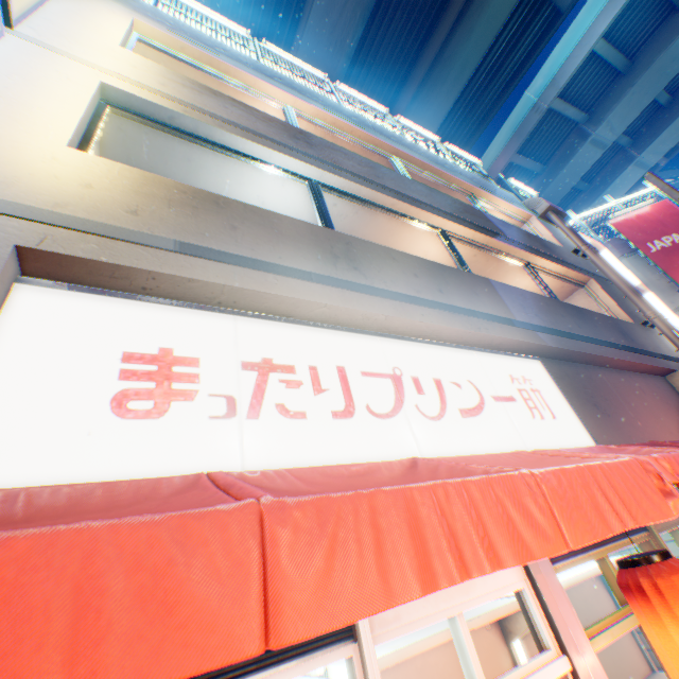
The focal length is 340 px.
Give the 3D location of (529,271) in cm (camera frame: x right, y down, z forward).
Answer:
(444, -159, 791)

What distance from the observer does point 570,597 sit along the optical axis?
4.81m

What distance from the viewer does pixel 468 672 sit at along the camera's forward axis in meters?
2.14

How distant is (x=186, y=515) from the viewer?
2.96 ft

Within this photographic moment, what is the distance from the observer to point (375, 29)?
17.8 meters

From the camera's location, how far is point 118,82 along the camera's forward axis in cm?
409

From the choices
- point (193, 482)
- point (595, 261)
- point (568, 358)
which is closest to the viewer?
point (193, 482)

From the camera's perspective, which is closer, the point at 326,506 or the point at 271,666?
the point at 326,506

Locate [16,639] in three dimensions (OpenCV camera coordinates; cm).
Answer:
(-62, 57, 65)

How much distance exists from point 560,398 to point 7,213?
20.3ft

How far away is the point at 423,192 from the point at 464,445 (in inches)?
221

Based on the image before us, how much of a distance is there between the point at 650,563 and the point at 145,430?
3.29 metres

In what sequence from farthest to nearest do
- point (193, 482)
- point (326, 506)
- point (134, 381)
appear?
point (134, 381) > point (193, 482) > point (326, 506)

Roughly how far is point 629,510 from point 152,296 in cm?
348

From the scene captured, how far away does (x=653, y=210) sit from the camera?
49.4 ft

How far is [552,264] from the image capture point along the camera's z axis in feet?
27.9

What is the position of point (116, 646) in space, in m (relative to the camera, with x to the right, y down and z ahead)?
(-0.46, 0.63, 0.70)

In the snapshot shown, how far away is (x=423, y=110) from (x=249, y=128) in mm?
19279

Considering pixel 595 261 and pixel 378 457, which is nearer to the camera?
pixel 378 457

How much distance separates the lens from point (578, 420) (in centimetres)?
465

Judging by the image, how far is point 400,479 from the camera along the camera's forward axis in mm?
2016

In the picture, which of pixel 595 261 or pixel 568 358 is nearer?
pixel 568 358

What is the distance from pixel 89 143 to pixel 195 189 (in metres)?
1.15
